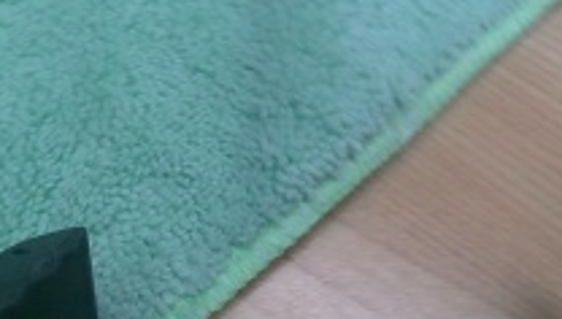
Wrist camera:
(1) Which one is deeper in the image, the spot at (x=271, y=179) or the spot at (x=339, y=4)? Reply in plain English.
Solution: the spot at (x=339, y=4)
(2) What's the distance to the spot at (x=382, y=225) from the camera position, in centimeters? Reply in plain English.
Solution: Approximately 11.1 cm.
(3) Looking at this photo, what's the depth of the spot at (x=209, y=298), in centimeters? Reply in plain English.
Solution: Estimated at 10.2 cm.
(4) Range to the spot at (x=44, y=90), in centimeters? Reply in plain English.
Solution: Estimated at 12.1 cm.
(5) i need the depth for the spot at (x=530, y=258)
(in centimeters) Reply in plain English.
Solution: It's 10.9 cm away.
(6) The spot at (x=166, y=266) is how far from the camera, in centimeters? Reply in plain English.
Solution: The depth is 10.5 cm.
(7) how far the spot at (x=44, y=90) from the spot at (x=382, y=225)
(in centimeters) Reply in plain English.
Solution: The distance is about 7.2 cm.
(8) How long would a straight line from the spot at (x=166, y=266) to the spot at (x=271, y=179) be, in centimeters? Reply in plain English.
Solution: Estimated: 2.6 cm.
